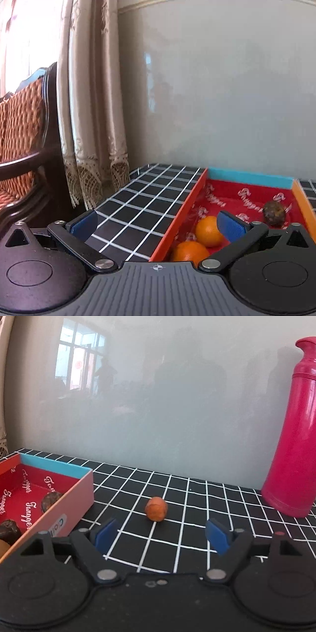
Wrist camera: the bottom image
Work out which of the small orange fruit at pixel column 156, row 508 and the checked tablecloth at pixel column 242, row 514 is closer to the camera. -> The small orange fruit.
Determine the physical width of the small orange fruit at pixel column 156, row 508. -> Around 3.1 cm.
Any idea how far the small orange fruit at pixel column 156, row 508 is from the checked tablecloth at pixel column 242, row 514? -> Around 16.1 cm.
